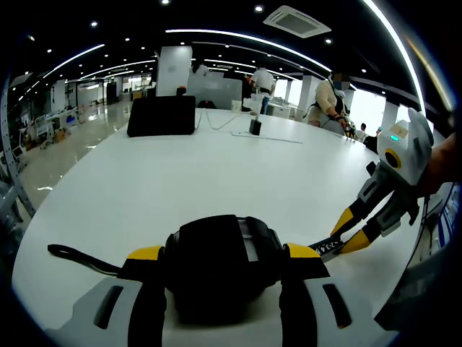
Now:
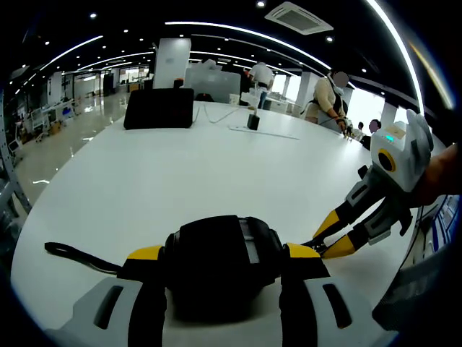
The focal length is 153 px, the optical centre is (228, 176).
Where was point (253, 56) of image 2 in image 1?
[254, 61]
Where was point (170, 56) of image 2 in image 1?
[172, 64]
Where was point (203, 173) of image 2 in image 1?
[206, 177]
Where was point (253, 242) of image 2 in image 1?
[252, 241]
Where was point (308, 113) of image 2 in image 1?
[310, 117]
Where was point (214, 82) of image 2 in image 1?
[216, 89]
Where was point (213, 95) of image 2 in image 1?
[215, 102]
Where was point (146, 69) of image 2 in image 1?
[149, 78]
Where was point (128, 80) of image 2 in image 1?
[131, 89]
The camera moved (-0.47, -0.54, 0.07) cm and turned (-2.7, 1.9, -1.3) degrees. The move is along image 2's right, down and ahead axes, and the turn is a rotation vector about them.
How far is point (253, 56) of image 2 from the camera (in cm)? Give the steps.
In image 1: (254, 61)
Lens distortion: too large to triangulate
Depth by eye ~ 422.6 cm
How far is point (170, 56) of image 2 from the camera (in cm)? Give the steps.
In image 1: (172, 64)
Lens distortion: too large to triangulate
Depth by eye ~ 300.4 cm
